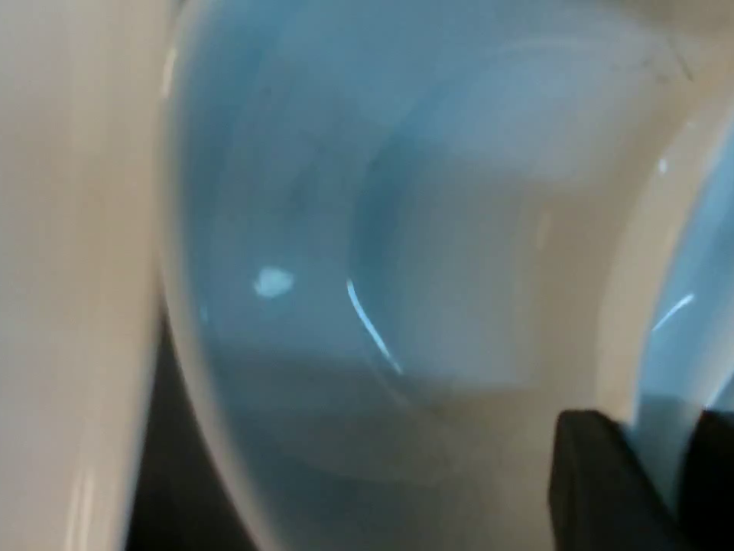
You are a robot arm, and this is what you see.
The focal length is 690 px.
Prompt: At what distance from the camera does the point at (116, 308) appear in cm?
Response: 12.8 centimeters

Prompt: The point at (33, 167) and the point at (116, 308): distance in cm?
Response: 2.8 centimeters

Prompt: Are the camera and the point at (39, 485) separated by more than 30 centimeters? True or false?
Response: False

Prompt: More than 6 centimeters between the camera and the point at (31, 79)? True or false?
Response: True

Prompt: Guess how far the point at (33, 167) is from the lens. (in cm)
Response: 12.1 centimeters

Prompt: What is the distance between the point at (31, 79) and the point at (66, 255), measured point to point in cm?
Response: 3.0 centimeters

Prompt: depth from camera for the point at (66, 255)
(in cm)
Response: 12.4 centimeters

